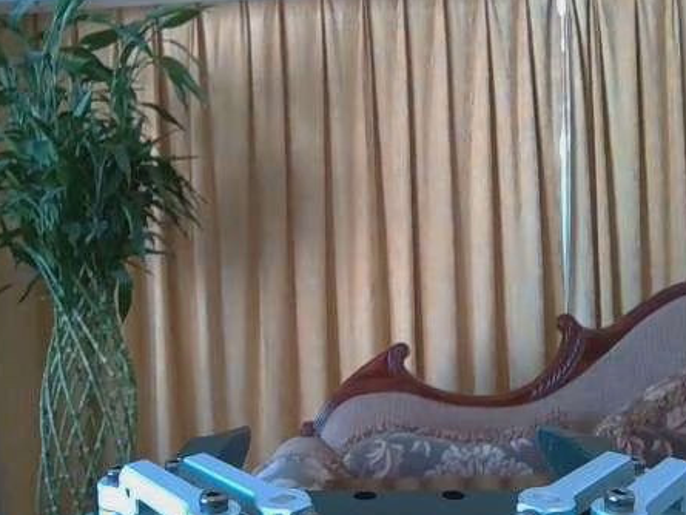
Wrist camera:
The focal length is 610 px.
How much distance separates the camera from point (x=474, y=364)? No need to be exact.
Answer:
Around 8 ft
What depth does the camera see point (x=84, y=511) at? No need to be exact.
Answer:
Around 7 ft
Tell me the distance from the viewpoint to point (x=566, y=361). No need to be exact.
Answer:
Around 6 ft
